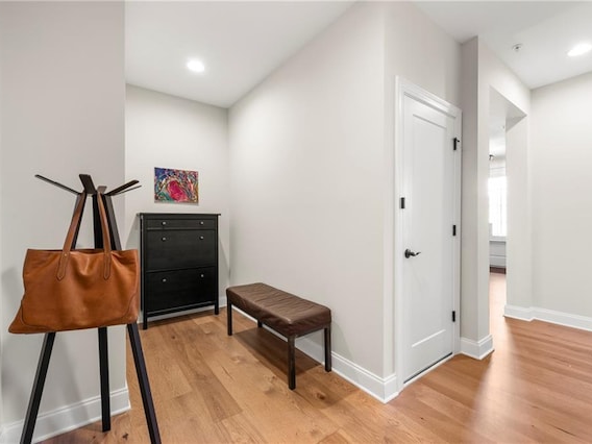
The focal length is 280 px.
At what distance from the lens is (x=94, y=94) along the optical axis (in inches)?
65.7

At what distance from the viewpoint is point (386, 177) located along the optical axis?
1808mm

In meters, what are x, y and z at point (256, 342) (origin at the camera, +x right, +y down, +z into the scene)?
(-0.37, 1.15, 2.68)

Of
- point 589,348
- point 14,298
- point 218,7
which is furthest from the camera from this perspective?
point 589,348

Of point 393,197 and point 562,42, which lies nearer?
point 393,197

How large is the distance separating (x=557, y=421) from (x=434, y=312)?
2.84ft

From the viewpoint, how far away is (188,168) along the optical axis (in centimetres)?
363

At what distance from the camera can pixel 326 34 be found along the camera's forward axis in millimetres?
2251

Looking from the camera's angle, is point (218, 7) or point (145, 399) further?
point (218, 7)

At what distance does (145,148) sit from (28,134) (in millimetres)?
1896

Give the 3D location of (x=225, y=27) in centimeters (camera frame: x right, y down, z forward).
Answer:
(-57, -158, 228)

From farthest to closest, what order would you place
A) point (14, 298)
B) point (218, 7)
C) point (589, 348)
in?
1. point (589, 348)
2. point (218, 7)
3. point (14, 298)

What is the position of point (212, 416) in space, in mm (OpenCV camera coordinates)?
(-492, 1149, 1664)

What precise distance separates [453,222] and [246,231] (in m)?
2.31

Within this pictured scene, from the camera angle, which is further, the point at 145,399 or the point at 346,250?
the point at 346,250

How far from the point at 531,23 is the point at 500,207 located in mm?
5885

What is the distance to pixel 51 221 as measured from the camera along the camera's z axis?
1.56 meters

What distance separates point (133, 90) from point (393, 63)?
293 centimetres

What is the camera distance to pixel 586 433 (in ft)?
4.82

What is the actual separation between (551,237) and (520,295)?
763 millimetres

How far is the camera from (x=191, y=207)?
12.0 feet

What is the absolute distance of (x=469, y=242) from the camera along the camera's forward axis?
2.37 m

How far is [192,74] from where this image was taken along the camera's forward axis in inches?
119
